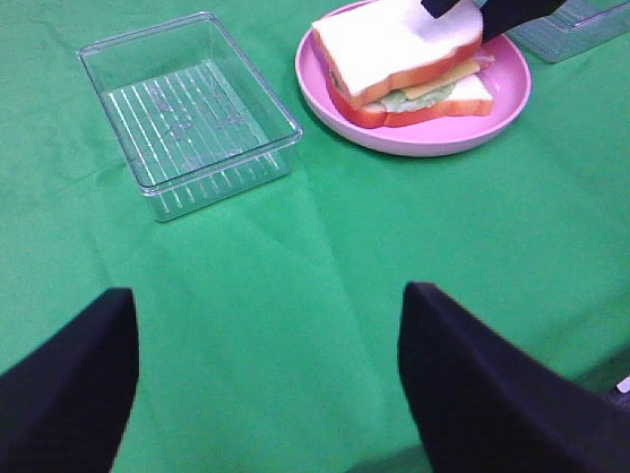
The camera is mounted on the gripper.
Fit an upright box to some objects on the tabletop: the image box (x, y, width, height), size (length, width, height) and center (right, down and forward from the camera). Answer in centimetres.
clear plastic basket: [78, 12, 224, 209], [19.0, 12.9, 4.7], [-11.1, -11.1, 47.3] cm

